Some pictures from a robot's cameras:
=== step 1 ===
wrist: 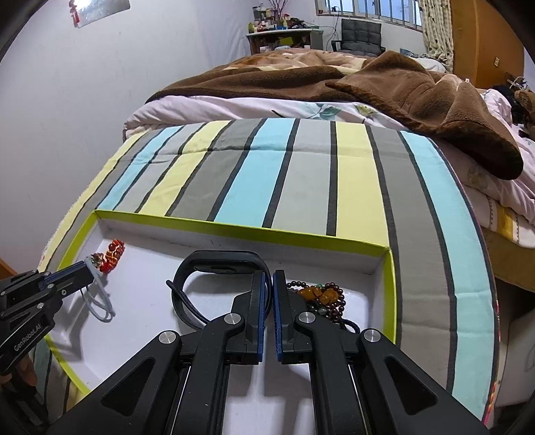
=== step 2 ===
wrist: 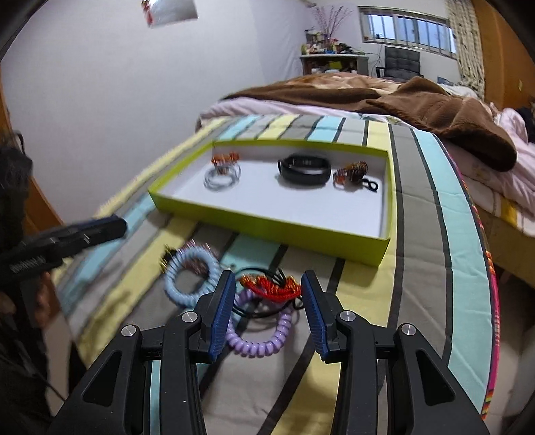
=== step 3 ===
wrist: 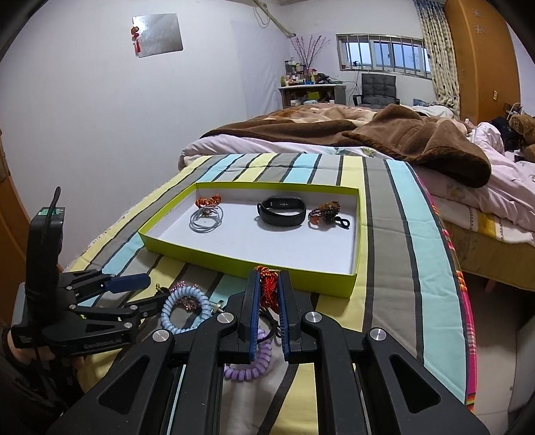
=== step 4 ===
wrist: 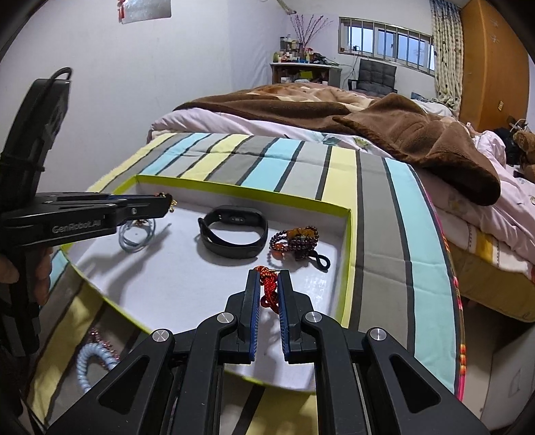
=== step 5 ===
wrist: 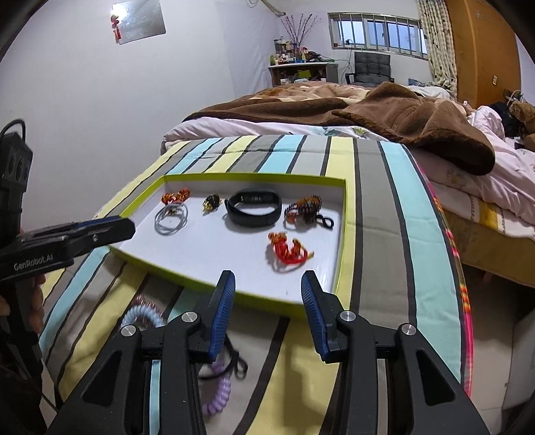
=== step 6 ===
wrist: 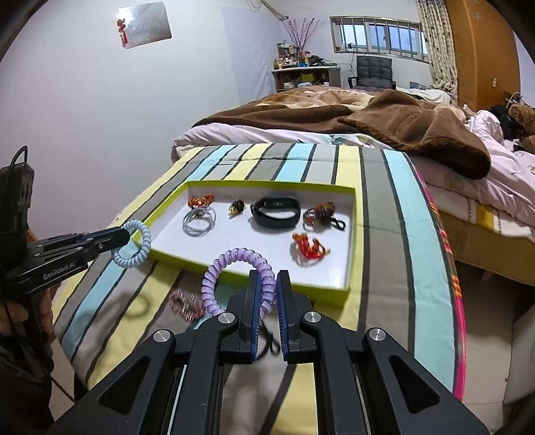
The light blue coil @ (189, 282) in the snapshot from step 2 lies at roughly 17.1 cm from the camera.
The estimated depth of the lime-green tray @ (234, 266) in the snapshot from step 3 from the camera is 20.1 cm.
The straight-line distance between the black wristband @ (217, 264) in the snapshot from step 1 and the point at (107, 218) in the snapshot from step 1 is 14.6 cm.
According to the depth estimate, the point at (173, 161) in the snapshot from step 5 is 43.8 cm from the camera.
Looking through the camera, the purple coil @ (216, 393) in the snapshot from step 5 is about 10.1 cm away.
